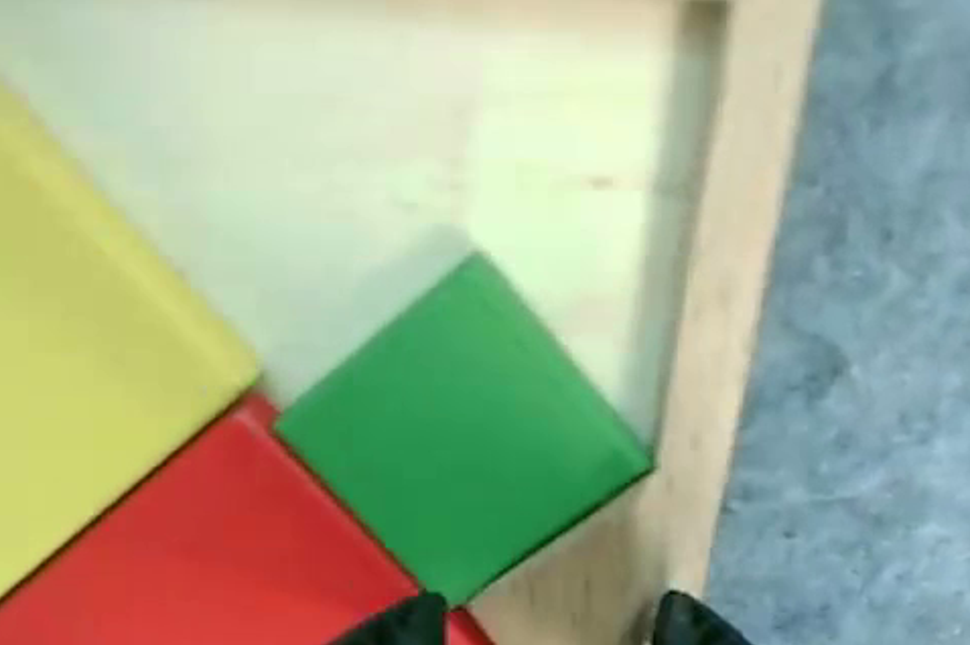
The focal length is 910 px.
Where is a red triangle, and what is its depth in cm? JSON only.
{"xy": [220, 572], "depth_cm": 12.6}
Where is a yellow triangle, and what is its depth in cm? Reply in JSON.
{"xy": [17, 349], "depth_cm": 11.5}
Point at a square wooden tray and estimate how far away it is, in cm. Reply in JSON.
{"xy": [751, 268], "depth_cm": 10.9}
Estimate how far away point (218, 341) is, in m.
0.12
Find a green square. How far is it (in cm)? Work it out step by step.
Position in the image: (461, 426)
Edges: (373, 335), (547, 541)
Apparent size = sqrt((547 - 373)^2 + (541 - 335)^2) = 270 px
Actual size ≈ 3.5 cm
Distance from the camera = focal length * actual size / apparent size = 910 * 3.5 / 270 = 11.8 cm
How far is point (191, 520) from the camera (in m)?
0.12
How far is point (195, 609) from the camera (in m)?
0.13
